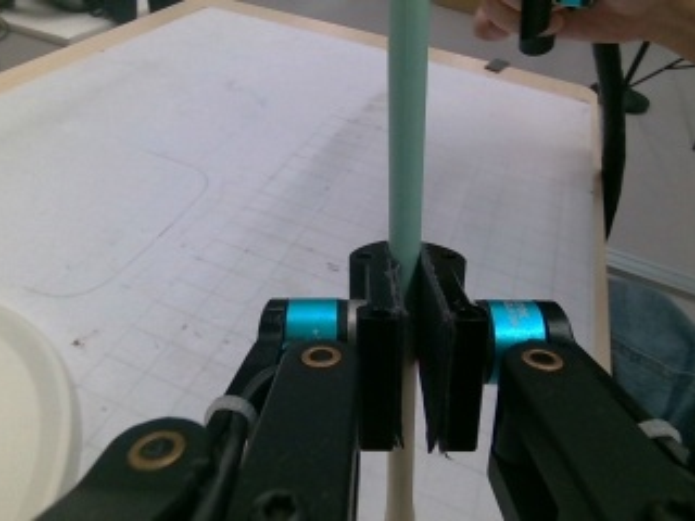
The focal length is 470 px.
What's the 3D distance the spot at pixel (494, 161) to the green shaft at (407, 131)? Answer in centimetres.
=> approx 35.6 cm
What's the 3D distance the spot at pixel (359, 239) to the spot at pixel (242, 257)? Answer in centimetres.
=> approx 7.8 cm
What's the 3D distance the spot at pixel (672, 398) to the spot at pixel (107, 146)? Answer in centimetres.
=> approx 46.9 cm
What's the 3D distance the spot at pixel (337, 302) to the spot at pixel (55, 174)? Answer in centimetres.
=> approx 33.4 cm
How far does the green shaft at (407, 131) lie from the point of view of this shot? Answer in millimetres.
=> 85 mm from the camera.
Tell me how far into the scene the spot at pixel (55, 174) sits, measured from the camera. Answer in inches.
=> It's about 13.3 in away.
